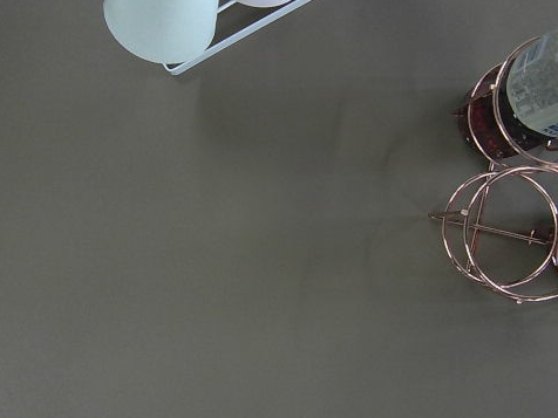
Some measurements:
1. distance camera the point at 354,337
17.9 inches
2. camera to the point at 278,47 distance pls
18.1 inches
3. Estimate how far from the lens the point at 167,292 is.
18.3 inches
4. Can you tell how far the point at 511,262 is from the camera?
17.6 inches
